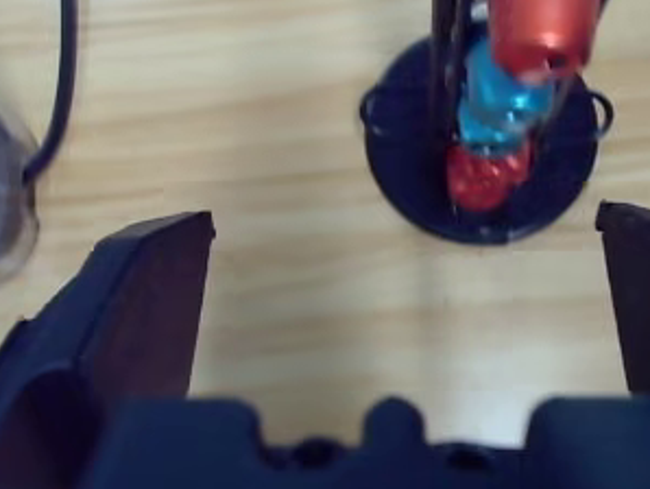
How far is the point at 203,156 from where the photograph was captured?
322 millimetres

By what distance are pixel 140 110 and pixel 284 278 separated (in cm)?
11.2

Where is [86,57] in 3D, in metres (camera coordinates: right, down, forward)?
(-0.120, -0.094, 0.341)

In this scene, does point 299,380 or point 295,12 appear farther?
point 295,12

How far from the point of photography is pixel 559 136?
0.967ft

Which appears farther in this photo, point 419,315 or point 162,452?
point 419,315

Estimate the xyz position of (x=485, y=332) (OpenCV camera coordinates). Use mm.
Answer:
(73, 40, 288)

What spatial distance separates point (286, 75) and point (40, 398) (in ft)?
0.87

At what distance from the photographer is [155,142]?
0.33 metres

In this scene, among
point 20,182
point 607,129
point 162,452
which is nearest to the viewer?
point 162,452

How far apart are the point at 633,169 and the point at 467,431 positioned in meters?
0.14

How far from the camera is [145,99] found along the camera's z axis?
332mm

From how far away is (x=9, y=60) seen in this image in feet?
1.14

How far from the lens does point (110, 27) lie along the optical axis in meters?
0.34

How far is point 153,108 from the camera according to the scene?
0.33 m

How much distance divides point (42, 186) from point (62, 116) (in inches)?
1.40

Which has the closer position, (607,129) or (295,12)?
(607,129)

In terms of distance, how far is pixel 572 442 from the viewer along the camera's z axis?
5.4 centimetres

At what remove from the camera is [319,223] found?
308 millimetres

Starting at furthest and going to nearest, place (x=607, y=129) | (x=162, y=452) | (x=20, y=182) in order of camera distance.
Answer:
(x=20, y=182), (x=607, y=129), (x=162, y=452)

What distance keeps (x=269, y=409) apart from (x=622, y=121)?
0.21m

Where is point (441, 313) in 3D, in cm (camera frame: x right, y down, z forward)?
(5.3, 3.1, 29.2)

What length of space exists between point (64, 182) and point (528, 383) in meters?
0.24
